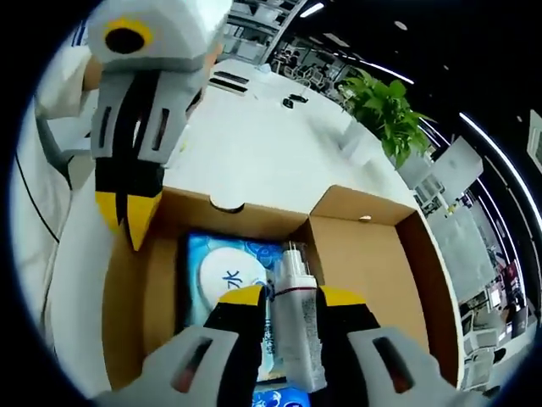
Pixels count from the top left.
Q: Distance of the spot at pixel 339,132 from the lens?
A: Approximately 745 mm
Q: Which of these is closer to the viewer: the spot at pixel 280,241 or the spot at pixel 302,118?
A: The spot at pixel 280,241
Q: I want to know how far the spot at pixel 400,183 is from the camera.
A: Approximately 817 mm
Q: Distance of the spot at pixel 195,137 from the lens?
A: Approximately 290 mm
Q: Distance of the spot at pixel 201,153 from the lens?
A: Approximately 275 mm
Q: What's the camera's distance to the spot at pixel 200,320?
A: Approximately 99 mm
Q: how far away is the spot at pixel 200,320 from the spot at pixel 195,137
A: Approximately 306 mm
